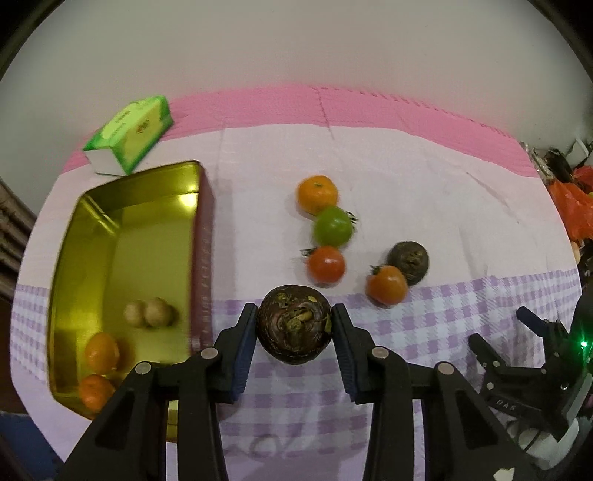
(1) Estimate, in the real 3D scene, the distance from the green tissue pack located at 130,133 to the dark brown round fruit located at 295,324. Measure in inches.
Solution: 12.9 inches.
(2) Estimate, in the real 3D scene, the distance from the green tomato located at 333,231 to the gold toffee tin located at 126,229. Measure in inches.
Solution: 8.9 inches.
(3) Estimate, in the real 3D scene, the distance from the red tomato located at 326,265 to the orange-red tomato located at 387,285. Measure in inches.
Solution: 2.0 inches.
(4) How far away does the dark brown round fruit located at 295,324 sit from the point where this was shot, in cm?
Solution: 9.9 centimetres.
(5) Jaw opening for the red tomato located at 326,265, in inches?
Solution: 1.3 inches.
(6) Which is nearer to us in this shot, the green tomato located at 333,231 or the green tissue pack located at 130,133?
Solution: The green tomato.
